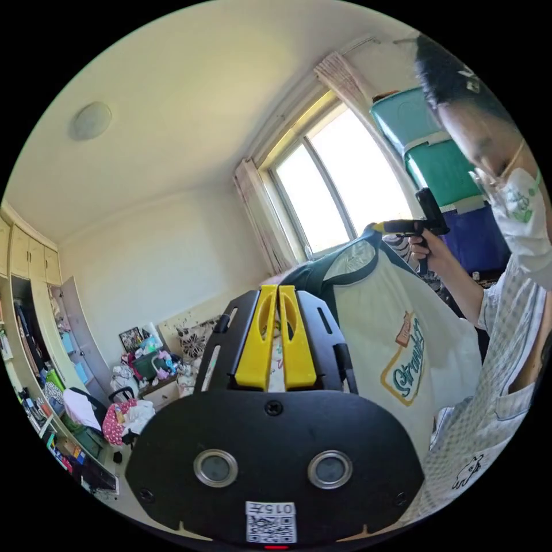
Of the spot at (345, 157) and the spot at (222, 146), the one nearer the lens is the spot at (345, 157).
Comparing how far the spot at (359, 177) and the spot at (313, 225) are from the camera, the farther is the spot at (313, 225).
The range from the camera to the spot at (235, 148) is 2.23 m.
The distance from the camera to the spot at (273, 204) is 2.80 m.
As far as I can tell, the spot at (304, 215) is 2.73 m from the camera.
